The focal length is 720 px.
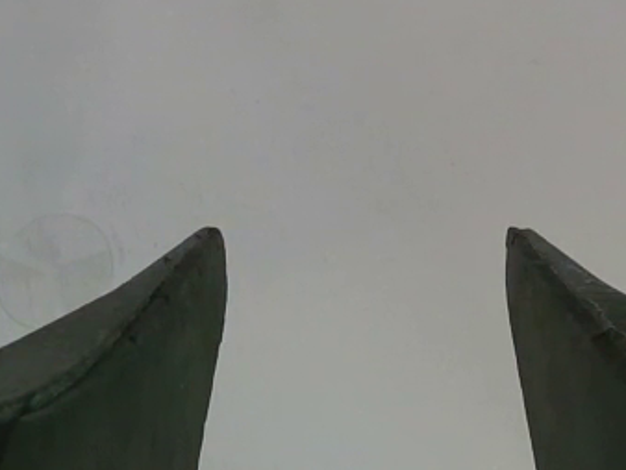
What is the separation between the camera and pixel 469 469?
13.74 inches

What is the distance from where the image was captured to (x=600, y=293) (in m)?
0.104

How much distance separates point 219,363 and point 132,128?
137 millimetres

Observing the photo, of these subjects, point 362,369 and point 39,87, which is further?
point 39,87

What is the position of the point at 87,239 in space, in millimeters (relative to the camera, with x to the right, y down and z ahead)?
(-117, 2, 388)

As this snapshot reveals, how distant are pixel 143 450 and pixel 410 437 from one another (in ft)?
0.887

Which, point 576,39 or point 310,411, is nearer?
point 310,411

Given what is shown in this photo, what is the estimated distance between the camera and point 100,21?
1.380 feet

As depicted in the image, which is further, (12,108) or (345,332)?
(12,108)

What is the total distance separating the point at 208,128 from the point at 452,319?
16.7cm

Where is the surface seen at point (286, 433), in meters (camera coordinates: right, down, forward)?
(-0.012, 0.094, 0.359)

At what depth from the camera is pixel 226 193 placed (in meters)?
0.390

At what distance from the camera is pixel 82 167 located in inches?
15.69

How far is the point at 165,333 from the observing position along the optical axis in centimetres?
11.0

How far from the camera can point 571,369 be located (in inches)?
3.98

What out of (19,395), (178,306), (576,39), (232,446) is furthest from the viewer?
(576,39)

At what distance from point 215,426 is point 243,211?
0.107 metres

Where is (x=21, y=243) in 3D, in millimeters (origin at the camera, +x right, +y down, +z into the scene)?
(-151, 3, 390)

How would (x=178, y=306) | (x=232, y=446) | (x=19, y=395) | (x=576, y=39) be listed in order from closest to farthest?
(x=19, y=395) < (x=178, y=306) < (x=232, y=446) < (x=576, y=39)

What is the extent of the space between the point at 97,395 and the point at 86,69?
1.188 feet

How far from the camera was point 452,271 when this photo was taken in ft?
1.221

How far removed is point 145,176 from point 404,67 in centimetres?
15.5

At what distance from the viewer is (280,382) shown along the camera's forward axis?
364 millimetres
